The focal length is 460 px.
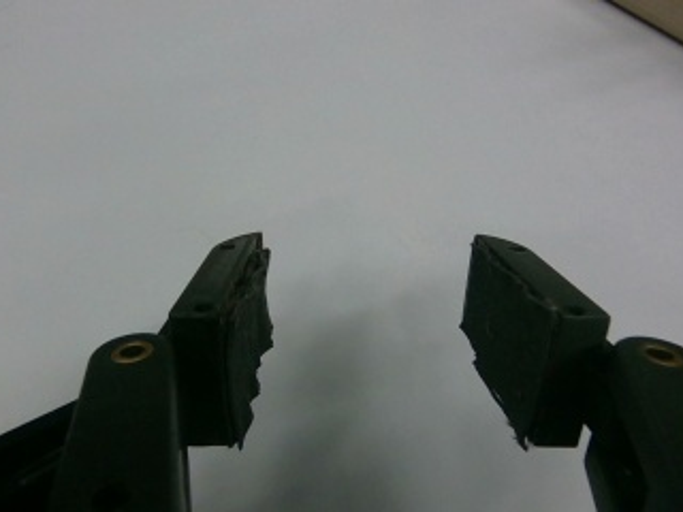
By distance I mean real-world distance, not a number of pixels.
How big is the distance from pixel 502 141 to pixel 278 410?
145 mm

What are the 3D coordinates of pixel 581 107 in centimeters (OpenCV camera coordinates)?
(11.0, -6.8, 21.6)

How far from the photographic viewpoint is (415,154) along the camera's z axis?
198 mm

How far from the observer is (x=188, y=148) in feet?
0.652

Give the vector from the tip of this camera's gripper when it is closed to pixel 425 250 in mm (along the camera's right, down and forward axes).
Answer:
(25, -4, 59)

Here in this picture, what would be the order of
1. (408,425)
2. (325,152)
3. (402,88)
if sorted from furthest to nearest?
(402,88) → (325,152) → (408,425)

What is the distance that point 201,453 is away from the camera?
131 millimetres

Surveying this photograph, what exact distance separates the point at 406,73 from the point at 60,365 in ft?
0.633

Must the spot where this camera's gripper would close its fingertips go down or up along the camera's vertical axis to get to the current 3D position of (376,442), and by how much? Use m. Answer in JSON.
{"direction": "down", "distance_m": 0.052}

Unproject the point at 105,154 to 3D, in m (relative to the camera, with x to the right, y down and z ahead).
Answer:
(-0.102, -0.044, 0.197)

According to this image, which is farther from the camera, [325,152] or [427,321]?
[325,152]

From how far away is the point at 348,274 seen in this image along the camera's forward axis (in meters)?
0.165

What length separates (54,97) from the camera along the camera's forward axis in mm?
217

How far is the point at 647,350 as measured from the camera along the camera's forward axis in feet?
0.230

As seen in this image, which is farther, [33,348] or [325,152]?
[325,152]

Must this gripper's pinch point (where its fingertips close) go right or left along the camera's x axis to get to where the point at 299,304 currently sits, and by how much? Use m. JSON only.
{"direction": "left", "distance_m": 0.020}

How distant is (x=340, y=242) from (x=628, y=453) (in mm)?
121

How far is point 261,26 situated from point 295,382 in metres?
0.198

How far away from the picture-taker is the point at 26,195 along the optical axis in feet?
0.603

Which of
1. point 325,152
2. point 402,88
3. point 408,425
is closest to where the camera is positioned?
point 408,425

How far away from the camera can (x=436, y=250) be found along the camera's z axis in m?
0.171

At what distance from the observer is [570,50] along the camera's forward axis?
9.45 inches

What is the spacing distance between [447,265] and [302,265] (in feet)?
0.171

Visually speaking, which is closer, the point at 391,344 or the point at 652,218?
the point at 391,344

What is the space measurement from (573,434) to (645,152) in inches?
6.62

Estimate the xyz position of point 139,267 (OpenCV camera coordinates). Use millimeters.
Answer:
(-73, 4, 166)

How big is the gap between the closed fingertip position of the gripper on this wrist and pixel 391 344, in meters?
0.048
